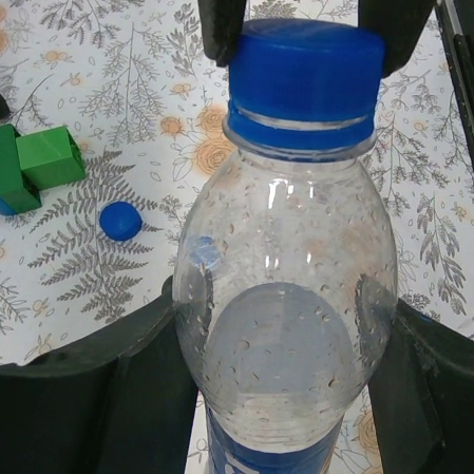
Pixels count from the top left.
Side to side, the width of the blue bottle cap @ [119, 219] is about 30 millimetres.
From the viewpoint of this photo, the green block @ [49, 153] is 319 millimetres away.
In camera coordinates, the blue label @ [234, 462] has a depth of 124 millimetres.
